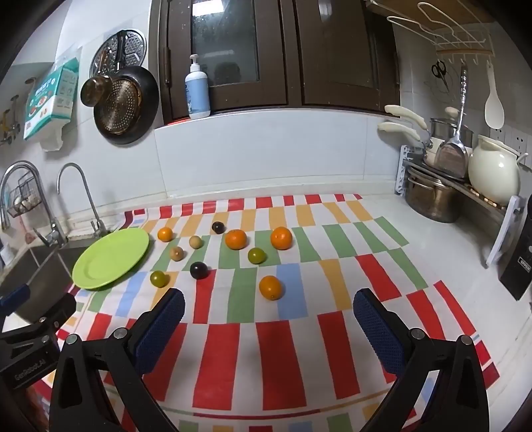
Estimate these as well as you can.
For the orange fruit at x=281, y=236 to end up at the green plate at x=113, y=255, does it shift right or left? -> left
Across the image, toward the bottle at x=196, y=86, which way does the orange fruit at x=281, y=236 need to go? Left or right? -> left
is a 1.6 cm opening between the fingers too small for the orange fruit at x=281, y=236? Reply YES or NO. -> YES
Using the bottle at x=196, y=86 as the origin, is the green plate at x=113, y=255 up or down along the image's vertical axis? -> down
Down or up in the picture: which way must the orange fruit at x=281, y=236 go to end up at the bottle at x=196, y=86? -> up
